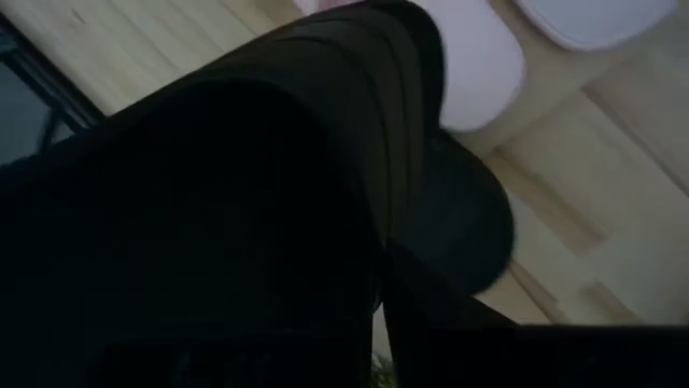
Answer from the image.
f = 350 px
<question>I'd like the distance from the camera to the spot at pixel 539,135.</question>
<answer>29.0 centimeters</answer>
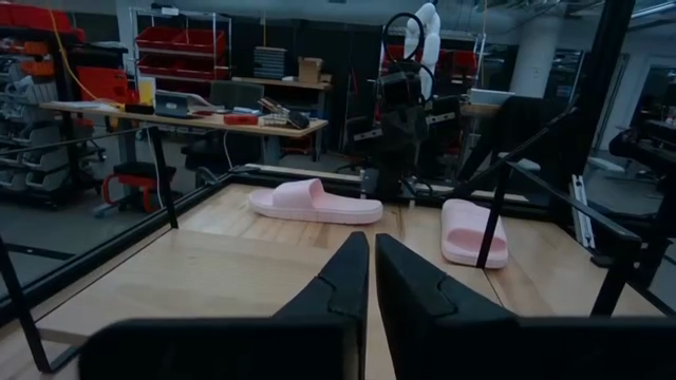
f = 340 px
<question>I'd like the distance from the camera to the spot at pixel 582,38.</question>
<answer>431.5 centimeters</answer>
